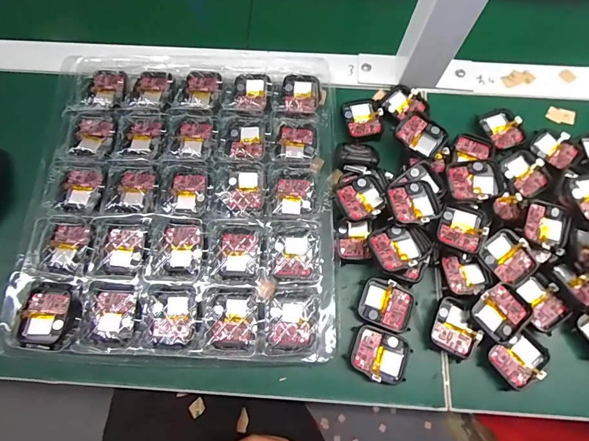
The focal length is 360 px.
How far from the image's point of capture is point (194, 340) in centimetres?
27.5

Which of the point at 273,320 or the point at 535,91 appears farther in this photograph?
the point at 535,91

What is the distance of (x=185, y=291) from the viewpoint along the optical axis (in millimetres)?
292

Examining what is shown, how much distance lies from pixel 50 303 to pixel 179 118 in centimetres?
19.6

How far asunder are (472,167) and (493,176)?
18 millimetres

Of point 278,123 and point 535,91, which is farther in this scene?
point 535,91

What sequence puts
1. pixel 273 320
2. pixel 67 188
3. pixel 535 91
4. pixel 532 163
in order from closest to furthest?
1. pixel 273 320
2. pixel 67 188
3. pixel 532 163
4. pixel 535 91

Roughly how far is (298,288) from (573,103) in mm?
343

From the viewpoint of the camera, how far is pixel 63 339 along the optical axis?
10.57 inches

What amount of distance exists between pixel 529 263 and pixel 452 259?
0.060 meters

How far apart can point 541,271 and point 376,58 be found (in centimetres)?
25.8

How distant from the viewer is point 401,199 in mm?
304

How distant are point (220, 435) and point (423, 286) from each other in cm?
26.7

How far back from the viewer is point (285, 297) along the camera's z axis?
0.292 metres

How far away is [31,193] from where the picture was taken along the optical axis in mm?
307

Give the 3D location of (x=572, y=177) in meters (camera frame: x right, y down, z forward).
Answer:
(0.243, -0.037, 0.326)

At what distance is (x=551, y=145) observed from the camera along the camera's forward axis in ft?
1.165

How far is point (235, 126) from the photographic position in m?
0.342

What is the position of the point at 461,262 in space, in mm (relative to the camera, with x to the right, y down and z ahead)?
(143, 36, 316)

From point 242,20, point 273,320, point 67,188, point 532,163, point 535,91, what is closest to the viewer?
point 273,320

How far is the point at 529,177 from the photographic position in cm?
34.4

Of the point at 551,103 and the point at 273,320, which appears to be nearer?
the point at 273,320

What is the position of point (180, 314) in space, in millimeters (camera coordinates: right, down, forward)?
(-94, 77, 287)
